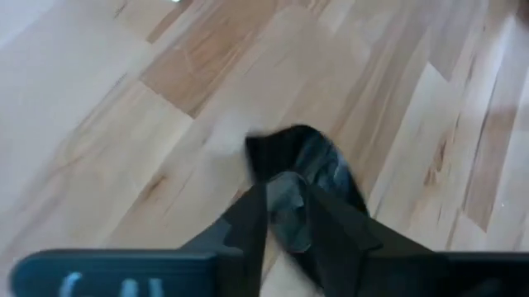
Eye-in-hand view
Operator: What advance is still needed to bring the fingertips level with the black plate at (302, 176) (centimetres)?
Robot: 3.2cm
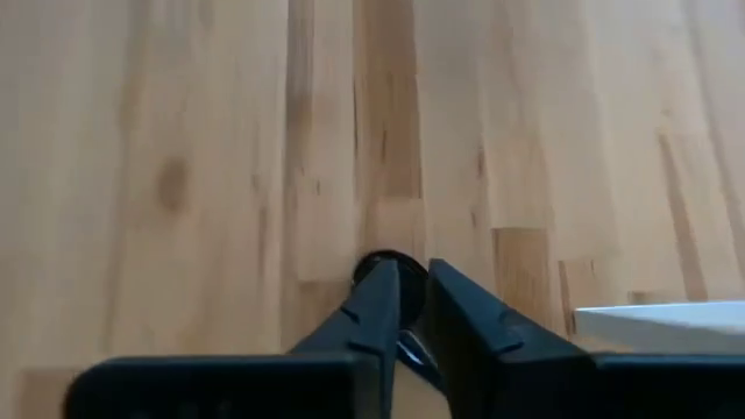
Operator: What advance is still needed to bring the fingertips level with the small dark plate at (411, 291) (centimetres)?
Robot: 10.2cm
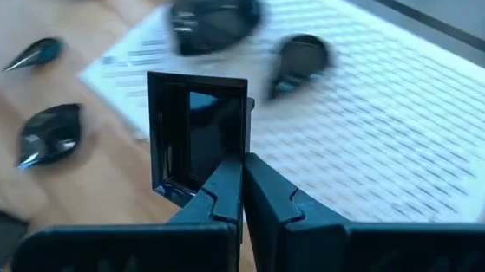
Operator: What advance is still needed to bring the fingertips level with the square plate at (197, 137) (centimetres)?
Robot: 1.9cm
